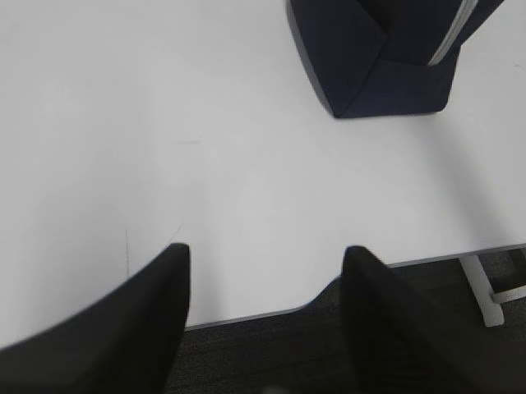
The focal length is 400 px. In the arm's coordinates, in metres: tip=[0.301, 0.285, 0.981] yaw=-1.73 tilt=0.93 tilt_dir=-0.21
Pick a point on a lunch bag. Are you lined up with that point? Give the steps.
Lunch bag: at (370, 57)
Spot straight below the gripper: (242, 382)
Error right in the image ≈ 0.107 m
Error up in the image ≈ 0.269 m
Image right, in the arm's axes = (cos(yaw), sin(yaw)) = (cos(-1.73), sin(-1.73)) = (-0.159, -0.987)
Image up, in the arm's axes = (-sin(yaw), cos(yaw)) = (0.987, -0.159)
Move = error right × image right + error up × image up = 0.107 × (-0.159, -0.987) + 0.269 × (0.987, -0.159) = (0.248, -0.148) m
Target = tip + move = (0.301, 0.285) + (0.248, -0.148) = (0.549, 0.137) m
Length of the move = √(0.248² + (-0.148)²) = 0.289 m
Lined up (within 0.02 m)? 0.289 ≥ 0.02, so no
